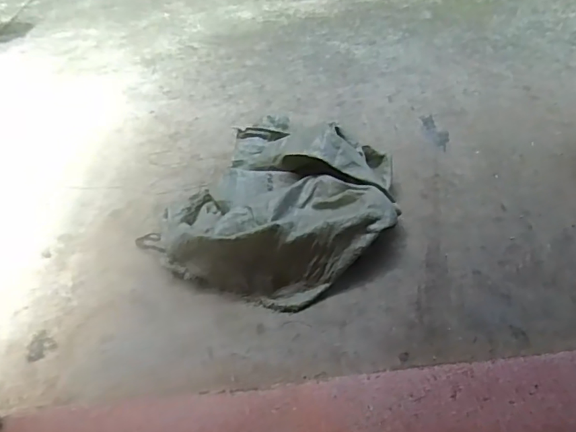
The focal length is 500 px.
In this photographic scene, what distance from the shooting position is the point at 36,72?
257.8 centimetres

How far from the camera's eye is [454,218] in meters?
1.431

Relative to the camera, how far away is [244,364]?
1.097 metres

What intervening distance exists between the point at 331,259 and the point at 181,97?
124.4 cm

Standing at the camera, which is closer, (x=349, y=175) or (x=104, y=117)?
(x=349, y=175)

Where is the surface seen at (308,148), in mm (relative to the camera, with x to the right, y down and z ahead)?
(65, -193, 1437)

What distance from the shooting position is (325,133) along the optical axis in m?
1.435

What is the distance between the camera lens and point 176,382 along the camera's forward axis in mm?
1088

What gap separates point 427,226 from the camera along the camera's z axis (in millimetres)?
1364

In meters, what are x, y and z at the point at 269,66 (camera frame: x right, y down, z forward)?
(-0.076, -0.694, 2.365)

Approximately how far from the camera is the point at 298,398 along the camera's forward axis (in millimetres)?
1018

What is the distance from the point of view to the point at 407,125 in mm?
1830

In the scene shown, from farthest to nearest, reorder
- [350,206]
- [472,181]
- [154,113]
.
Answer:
[154,113] > [472,181] > [350,206]

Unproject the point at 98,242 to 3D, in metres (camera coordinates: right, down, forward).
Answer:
(-0.506, 0.073, 1.495)

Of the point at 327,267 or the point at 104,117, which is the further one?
the point at 104,117

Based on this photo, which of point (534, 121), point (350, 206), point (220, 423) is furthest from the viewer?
point (534, 121)

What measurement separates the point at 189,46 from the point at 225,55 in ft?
0.806

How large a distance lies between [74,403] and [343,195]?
74.2 centimetres

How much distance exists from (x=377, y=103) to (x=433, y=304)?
1.104 metres

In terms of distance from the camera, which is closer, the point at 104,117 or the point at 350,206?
the point at 350,206

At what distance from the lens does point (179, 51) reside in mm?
2641

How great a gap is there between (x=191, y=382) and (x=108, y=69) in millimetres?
1855

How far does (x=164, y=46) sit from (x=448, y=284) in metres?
2.112
